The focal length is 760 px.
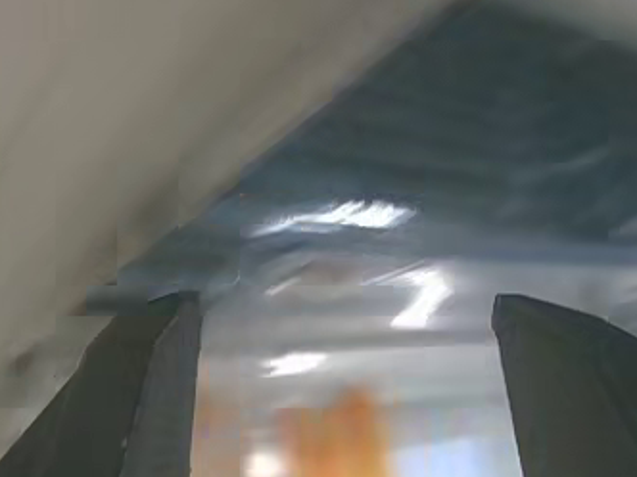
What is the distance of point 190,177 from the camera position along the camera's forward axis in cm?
8.3

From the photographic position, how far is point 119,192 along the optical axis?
90mm

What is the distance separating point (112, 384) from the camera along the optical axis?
0.070 meters

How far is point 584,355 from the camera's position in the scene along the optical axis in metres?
0.076

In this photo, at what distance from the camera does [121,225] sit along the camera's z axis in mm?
93

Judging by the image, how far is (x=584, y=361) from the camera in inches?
2.99

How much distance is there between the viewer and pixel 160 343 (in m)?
0.076
